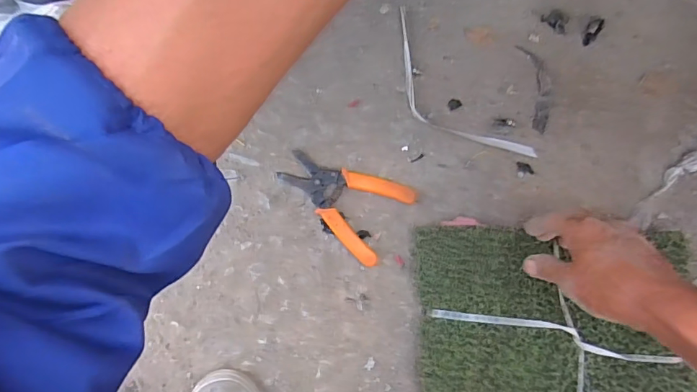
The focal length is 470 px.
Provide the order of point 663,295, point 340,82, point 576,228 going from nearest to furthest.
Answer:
point 663,295 < point 576,228 < point 340,82

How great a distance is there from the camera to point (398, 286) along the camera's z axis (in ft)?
1.825

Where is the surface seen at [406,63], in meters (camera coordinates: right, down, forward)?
(0.072, -0.163, 0.583)

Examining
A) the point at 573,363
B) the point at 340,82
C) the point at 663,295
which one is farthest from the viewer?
the point at 340,82

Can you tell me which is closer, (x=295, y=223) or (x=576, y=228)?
(x=576, y=228)

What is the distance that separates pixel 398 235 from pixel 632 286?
10.01 inches

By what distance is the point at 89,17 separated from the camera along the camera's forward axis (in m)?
0.161

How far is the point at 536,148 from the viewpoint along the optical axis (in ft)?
1.891

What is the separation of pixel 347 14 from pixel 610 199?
39.2 centimetres

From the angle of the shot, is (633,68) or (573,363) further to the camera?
(633,68)

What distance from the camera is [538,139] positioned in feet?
1.903

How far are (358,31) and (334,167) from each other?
0.172m

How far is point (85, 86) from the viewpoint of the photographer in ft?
0.499

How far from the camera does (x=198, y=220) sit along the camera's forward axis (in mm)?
188

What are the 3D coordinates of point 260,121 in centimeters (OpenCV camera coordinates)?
(-10.9, -9.3, 58.7)

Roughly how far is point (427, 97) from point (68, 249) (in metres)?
0.483

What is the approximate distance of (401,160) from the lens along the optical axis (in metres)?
0.578

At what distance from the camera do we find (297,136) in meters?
0.575

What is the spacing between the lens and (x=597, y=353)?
51.4cm

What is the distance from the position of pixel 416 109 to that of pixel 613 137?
24.5cm

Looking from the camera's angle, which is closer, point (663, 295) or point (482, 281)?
point (663, 295)

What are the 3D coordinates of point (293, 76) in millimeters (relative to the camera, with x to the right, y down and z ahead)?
(-68, -148, 588)

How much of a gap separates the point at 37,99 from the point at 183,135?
51 millimetres
